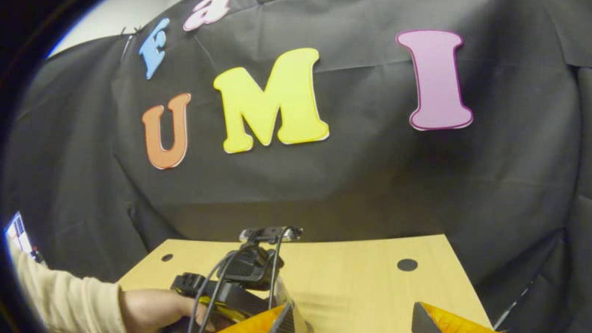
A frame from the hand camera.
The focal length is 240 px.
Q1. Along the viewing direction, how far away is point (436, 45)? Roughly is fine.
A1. 0.45 m.

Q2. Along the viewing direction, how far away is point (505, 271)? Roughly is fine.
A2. 0.48 m.

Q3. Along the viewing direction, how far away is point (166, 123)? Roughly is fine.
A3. 0.87 m.

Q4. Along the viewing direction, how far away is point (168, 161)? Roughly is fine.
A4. 0.88 m.

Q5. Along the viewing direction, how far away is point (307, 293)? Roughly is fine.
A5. 0.47 m.

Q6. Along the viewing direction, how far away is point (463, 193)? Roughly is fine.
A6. 0.52 m.

